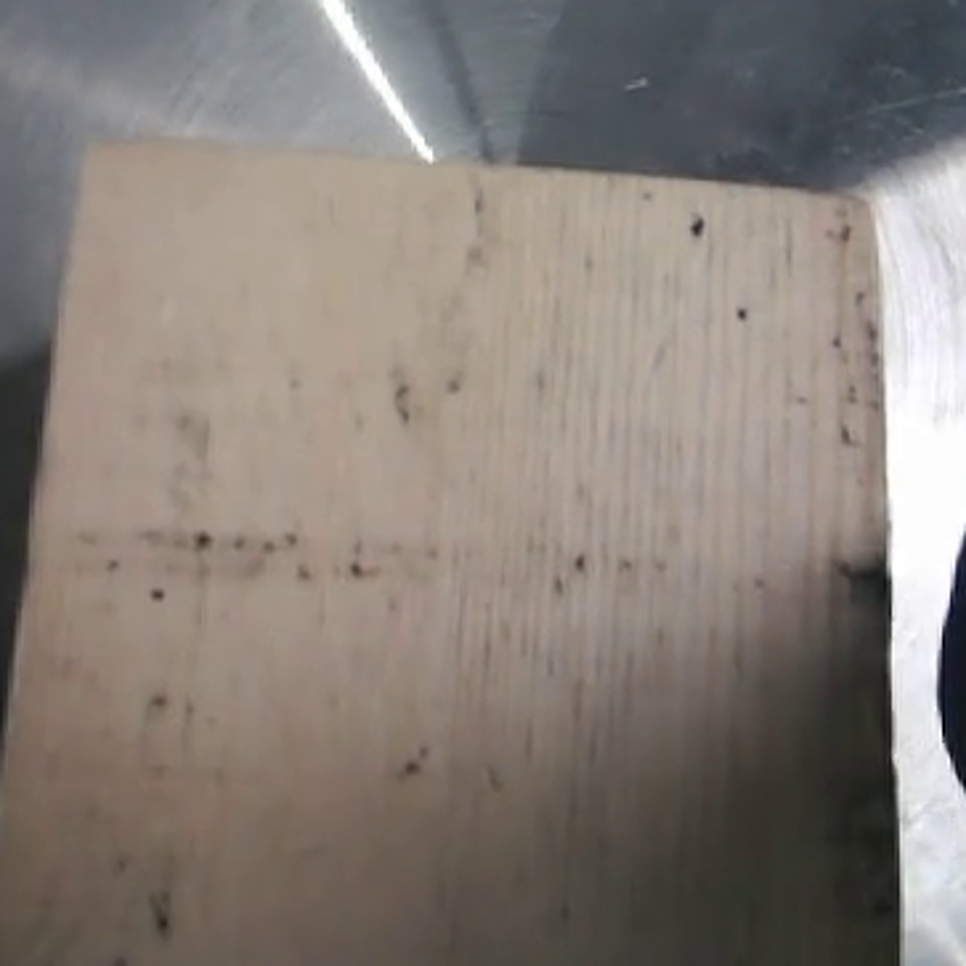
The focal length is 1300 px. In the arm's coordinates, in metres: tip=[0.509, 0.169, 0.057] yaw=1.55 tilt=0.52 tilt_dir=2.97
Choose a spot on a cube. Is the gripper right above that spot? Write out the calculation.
Cube: pixel (460, 593)
Going straight down, the gripper lands at: (447, 664)
Offset right in the image ≈ 0.001 m
Offset up in the image ≈ 0.007 m
Image right, in the arm's axes = (cos(yaw), sin(yaw)) = (cos(1.55), sin(1.55)) = (0.021, 1.000)
Image up, in the arm's axes = (-sin(yaw), cos(yaw)) = (-1.000, 0.021)
Move = offset right × image right + offset up × image up = 0.001 × (0.021, 1.000) + 0.007 × (-1.000, 0.021) = (-0.007, 0.001) m
Target = tip + move = (0.509, 0.169) + (-0.007, 0.001) = (0.502, 0.170) m
Distance to move = √((-0.007)² + 0.001²) = 0.007 m
Lined up (within 0.02 m)? 0.007 < 0.02, so yes
